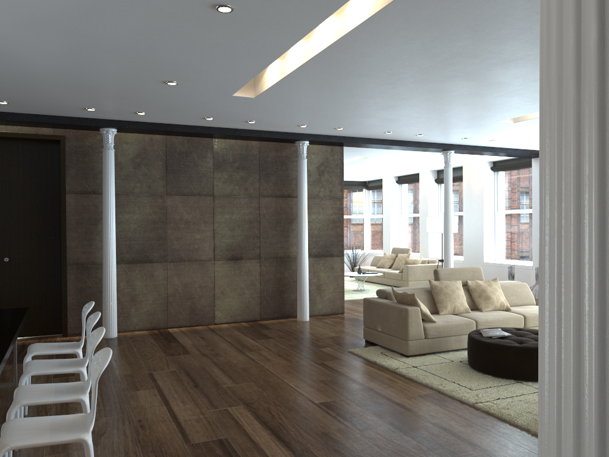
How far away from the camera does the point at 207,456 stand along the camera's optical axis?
11.5ft

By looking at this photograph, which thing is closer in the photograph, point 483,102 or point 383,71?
point 383,71

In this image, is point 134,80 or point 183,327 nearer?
point 134,80

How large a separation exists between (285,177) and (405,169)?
6.08 meters

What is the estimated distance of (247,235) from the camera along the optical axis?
27.6 ft

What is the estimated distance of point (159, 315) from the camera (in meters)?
7.86

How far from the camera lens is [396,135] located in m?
8.58

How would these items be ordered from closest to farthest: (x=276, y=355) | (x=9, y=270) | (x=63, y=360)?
(x=63, y=360) < (x=276, y=355) < (x=9, y=270)

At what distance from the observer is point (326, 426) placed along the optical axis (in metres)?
4.02

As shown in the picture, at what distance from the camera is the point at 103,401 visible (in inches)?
182

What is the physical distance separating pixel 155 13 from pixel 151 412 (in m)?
3.09

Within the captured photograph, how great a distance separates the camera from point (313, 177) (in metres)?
8.89

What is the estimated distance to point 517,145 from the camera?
9769mm

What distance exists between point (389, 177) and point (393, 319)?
992 cm

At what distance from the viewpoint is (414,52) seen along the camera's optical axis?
14.7 feet

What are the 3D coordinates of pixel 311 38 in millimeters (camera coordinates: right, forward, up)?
(60, 4609, 1655)

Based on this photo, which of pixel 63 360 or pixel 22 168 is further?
pixel 22 168

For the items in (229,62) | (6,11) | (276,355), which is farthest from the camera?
(276,355)

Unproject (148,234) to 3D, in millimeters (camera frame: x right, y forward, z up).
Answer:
(-2300, 7801, -84)

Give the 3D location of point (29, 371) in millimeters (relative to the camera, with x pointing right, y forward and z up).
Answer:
(-2068, 3965, -1071)

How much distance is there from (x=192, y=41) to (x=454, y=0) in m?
2.00

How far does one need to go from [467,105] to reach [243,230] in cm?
386

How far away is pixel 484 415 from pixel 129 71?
4.36m
